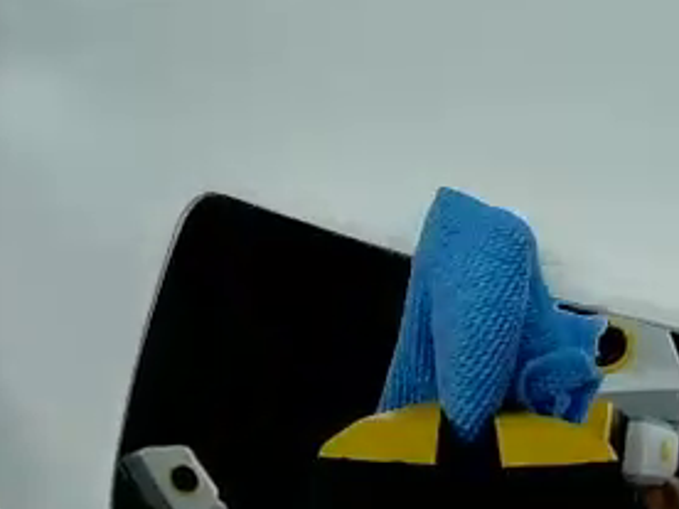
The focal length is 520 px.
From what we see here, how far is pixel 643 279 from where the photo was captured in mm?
117

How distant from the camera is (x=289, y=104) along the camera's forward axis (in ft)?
0.591

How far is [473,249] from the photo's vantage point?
106 millimetres

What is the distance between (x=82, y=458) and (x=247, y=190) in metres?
0.146

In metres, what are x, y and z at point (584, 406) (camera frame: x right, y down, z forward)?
(0.052, 0.035, 0.102)

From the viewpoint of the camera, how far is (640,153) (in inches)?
4.83

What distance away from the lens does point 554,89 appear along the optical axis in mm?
137

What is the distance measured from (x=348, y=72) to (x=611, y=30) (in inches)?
3.52

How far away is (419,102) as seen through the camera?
157 mm

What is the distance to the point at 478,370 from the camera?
0.318 ft

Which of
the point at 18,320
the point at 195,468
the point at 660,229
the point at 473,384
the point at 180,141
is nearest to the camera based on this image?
the point at 473,384

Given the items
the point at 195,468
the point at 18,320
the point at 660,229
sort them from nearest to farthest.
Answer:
1. the point at 660,229
2. the point at 195,468
3. the point at 18,320

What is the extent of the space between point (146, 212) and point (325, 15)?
10.7 cm

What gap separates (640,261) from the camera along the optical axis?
11.8cm

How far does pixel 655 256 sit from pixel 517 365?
0.170 feet

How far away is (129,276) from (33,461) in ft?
0.419

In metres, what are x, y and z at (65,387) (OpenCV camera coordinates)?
(-0.130, 0.065, 0.215)

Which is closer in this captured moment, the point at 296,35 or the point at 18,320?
the point at 296,35

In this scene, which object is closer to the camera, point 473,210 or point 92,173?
point 473,210

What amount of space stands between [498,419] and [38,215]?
252 mm

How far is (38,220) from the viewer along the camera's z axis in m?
0.248

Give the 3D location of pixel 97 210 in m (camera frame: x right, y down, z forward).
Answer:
(-0.113, -0.017, 0.222)

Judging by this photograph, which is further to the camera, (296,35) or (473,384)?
(296,35)
